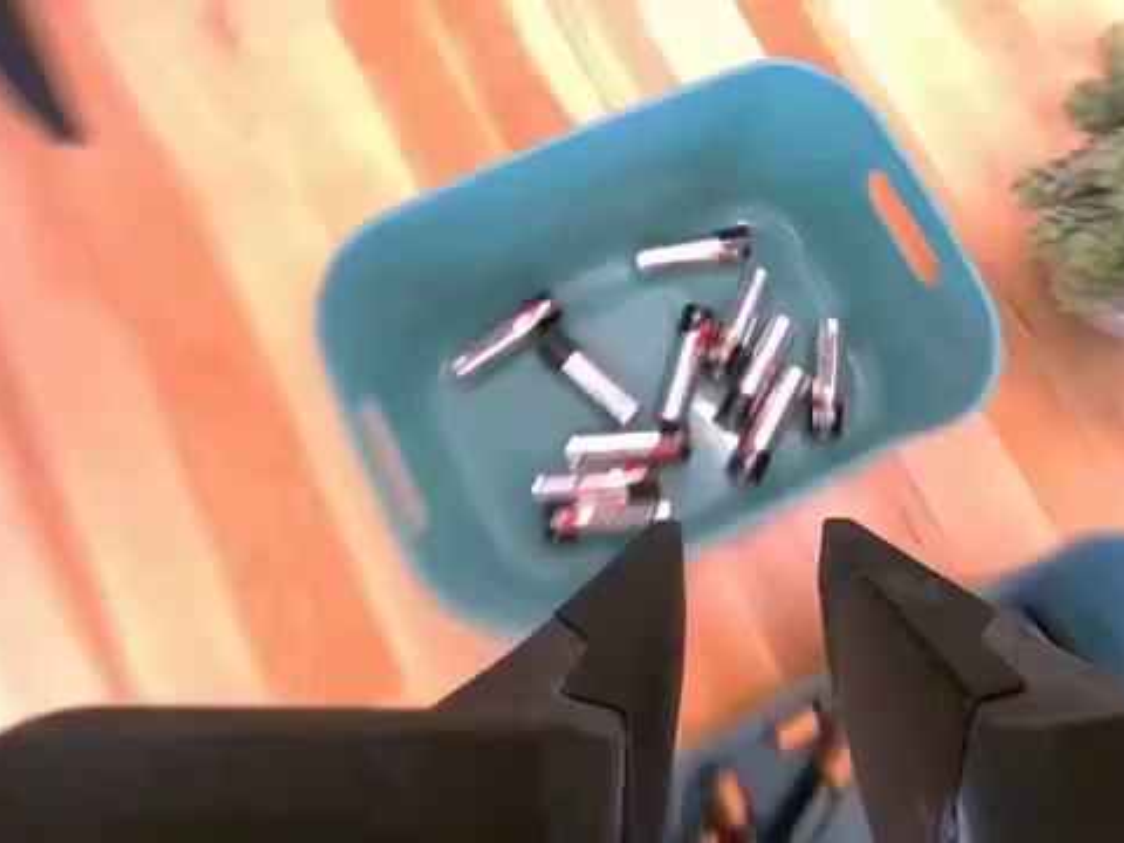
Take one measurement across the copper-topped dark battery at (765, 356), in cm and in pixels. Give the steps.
Actual size ≈ 5.4 cm
Edges: (728, 426), (787, 317)
Size in pixels = sqrt((787 - 728)^2 + (426 - 317)^2) = 124 px
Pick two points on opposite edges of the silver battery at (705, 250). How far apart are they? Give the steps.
Actual size ≈ 5.0 cm
Edges: (637, 268), (751, 239)
Size in pixels = sqrt((751 - 637)^2 + (268 - 239)^2) = 118 px
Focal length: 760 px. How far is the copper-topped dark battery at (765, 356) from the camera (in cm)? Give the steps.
Distance from the camera = focal length * actual size / size in pixels = 760 * 5.4 / 124 = 33.1 cm
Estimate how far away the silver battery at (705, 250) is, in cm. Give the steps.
Distance from the camera = focal length * actual size / size in pixels = 760 * 5.0 / 118 = 32.2 cm
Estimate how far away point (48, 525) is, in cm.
29.6
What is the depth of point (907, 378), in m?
0.301
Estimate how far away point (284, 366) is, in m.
0.316
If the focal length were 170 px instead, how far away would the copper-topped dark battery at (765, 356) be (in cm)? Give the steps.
Distance from the camera = focal length * actual size / size in pixels = 170 * 5.4 / 124 = 7.4 cm
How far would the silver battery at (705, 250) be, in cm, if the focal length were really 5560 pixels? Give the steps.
Distance from the camera = focal length * actual size / size in pixels = 5560 * 5.0 / 118 = 235.6 cm
